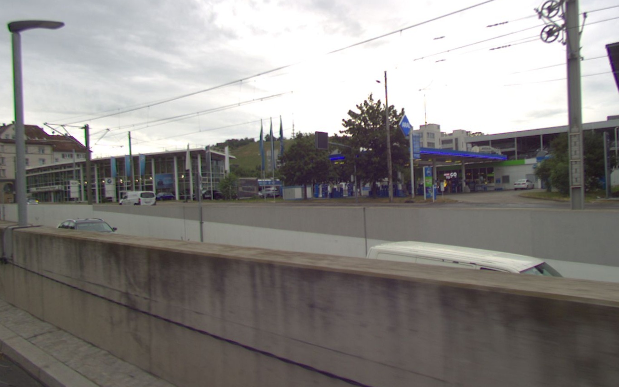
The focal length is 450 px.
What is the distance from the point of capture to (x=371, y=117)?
147 feet

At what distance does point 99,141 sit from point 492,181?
196ft

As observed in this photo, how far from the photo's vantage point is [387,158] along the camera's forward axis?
42014 millimetres

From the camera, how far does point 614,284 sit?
9.21 metres

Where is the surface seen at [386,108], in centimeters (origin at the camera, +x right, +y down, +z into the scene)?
(812, -863, 4717)

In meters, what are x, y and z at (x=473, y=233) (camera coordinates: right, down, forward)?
(4.18, 0.99, 11.35)

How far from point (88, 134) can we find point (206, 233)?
85.7ft

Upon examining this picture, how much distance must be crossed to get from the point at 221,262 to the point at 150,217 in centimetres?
635

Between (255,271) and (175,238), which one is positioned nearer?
(255,271)

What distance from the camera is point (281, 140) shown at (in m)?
54.4

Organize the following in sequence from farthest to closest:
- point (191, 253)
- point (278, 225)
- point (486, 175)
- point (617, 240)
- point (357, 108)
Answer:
point (486, 175)
point (357, 108)
point (191, 253)
point (278, 225)
point (617, 240)

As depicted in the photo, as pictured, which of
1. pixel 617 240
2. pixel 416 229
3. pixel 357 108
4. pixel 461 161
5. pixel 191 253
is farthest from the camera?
pixel 461 161

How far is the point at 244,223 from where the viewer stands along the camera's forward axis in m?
17.9

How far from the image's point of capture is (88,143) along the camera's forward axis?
40.1 metres

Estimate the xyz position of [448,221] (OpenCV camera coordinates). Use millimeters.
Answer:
(3690, 727, 11847)

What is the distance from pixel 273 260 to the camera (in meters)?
16.7

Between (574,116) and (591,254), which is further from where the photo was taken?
(574,116)

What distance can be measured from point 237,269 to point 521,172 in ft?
199

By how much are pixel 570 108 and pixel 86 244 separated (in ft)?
62.7

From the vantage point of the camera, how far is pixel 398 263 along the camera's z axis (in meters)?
8.55

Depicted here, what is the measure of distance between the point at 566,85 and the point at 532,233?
575 cm

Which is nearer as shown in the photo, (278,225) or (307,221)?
(307,221)

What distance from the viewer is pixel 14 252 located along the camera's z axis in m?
5.84
